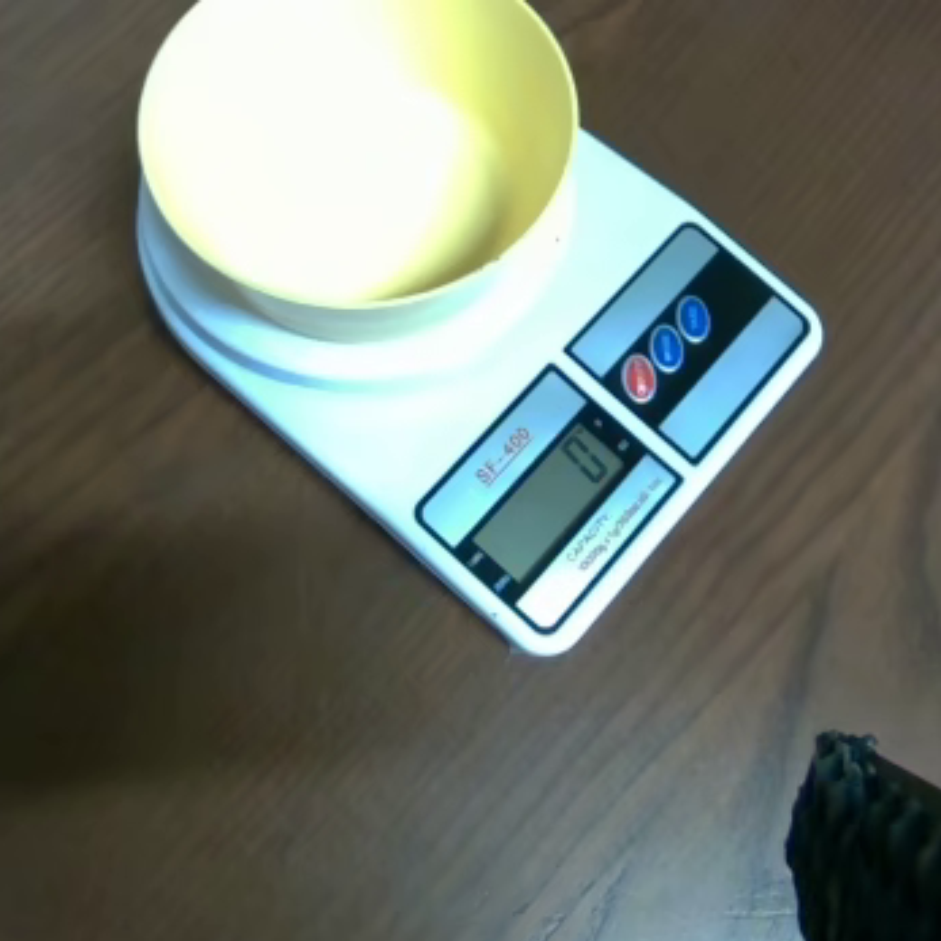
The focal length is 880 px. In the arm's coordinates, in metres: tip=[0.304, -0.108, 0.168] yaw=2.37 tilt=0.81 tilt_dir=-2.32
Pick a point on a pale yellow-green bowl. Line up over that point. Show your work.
Pale yellow-green bowl: pixel (359, 136)
Going straight down, the gripper lands at: (398, 811)
Offset right in the picture ~ -0.013 m
Offset up in the picture ~ 0.202 m
Picture right, in the arm's axes = (cos(yaw), sin(yaw)) = (cos(2.37), sin(2.37)) = (-0.717, 0.697)
Picture up, in the arm's axes = (-sin(yaw), cos(yaw)) = (-0.697, -0.717)
Move = offset right * picture right + offset up * picture up = -0.013 * (-0.717, 0.697) + 0.202 * (-0.697, -0.717) = (-0.131, -0.154) m
Target = tip + move = (0.304, -0.108) + (-0.131, -0.154) = (0.173, -0.262) m
Distance to move = sqrt((-0.131)**2 + (-0.154)**2) = 0.202 m
Lined up before the move (within 0.02 m)? 0.202 >= 0.02, so no
